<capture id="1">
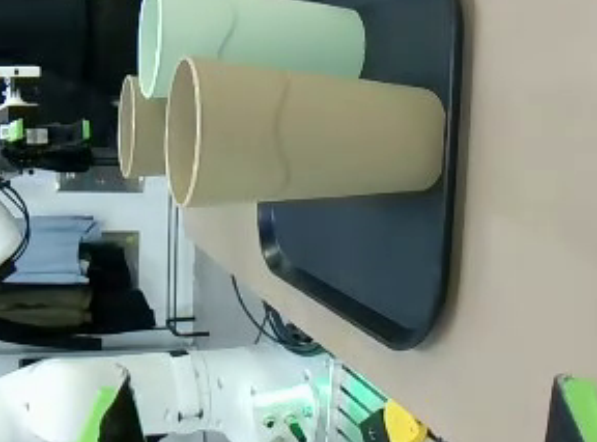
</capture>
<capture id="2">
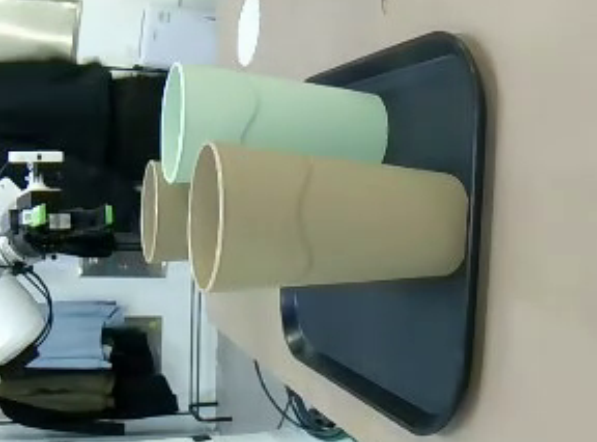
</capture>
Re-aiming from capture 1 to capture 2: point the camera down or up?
up
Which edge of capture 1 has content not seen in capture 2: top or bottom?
bottom
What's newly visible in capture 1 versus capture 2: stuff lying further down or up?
down
